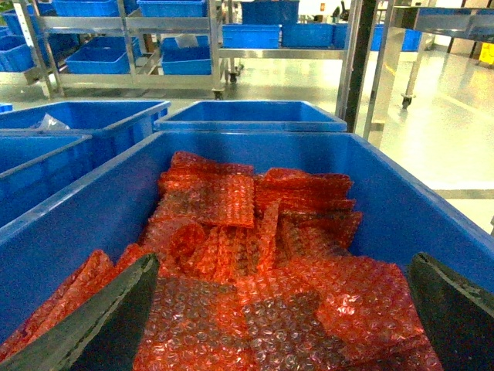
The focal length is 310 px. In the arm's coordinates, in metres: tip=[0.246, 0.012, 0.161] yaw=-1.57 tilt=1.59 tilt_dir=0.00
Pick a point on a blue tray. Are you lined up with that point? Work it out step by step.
Blue tray: at (109, 193)
Where the gripper would land if lowered vertically: below the image
Gap right in the image: about -0.176 m
Gap up in the image: about 0.227 m
Image right, in the arm's axes = (cos(yaw), sin(yaw)) = (cos(-1.57), sin(-1.57)) = (0.001, -1.000)
Image up, in the arm's axes = (-sin(yaw), cos(yaw)) = (1.000, 0.001)
Move = gap right * image right + gap up * image up = -0.176 * (0.001, -1.000) + 0.227 * (1.000, 0.001) = (0.227, 0.176) m
New position = tip + move = (0.246, 0.012) + (0.227, 0.176) = (0.473, 0.188) m
Length of the move = sqrt(0.227^2 + 0.176^2) = 0.287 m
Lined up (within 0.02 m)? 0.287 >= 0.02, so no
